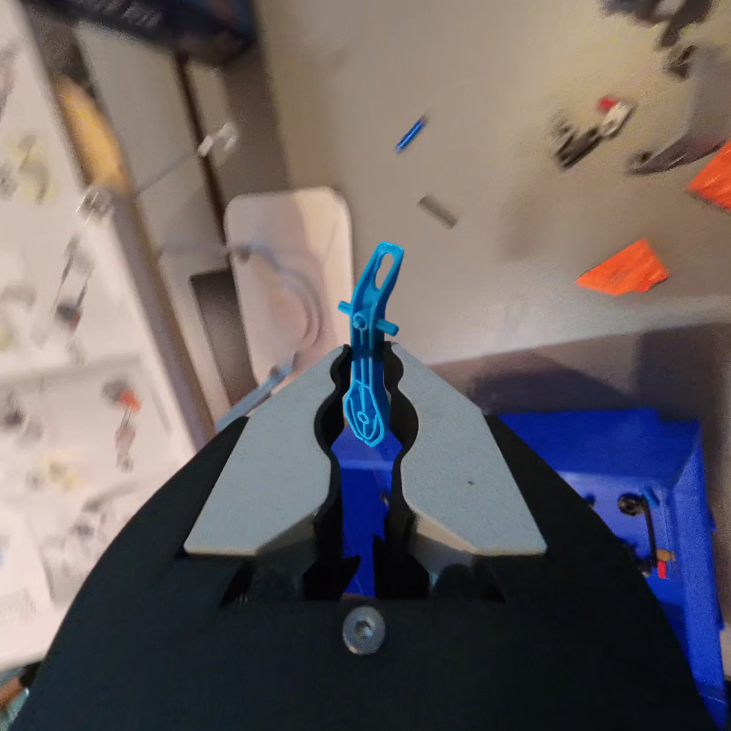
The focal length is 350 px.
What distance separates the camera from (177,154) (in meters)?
0.409

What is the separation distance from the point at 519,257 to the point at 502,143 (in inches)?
2.79

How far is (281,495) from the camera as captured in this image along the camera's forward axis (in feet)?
0.235

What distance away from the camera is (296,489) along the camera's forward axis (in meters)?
0.073

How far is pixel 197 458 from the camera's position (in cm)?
8.1

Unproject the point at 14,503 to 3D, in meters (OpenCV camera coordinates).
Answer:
(-0.248, 0.099, 0.245)

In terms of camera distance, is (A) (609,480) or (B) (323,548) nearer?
(B) (323,548)

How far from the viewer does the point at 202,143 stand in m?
0.370

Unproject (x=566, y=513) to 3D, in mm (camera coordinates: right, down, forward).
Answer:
(39, 29, 68)

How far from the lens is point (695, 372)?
0.707 ft

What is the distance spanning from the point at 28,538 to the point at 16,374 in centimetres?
13.0

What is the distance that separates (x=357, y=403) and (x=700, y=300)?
20.7 centimetres

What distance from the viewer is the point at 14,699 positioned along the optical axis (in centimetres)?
402.7

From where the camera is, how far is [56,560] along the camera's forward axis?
10.40 inches

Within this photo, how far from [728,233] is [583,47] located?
0.126 metres

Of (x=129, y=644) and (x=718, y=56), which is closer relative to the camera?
(x=129, y=644)

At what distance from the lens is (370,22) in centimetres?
25.6

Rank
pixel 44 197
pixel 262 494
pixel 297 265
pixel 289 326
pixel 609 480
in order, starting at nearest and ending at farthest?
pixel 262 494, pixel 609 480, pixel 44 197, pixel 297 265, pixel 289 326

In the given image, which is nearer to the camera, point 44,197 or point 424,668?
point 424,668

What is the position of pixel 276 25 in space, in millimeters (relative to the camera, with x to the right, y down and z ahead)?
(-70, -264, 294)

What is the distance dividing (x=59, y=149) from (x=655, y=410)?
0.385 meters

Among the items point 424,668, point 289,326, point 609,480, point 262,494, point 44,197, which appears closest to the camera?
point 424,668
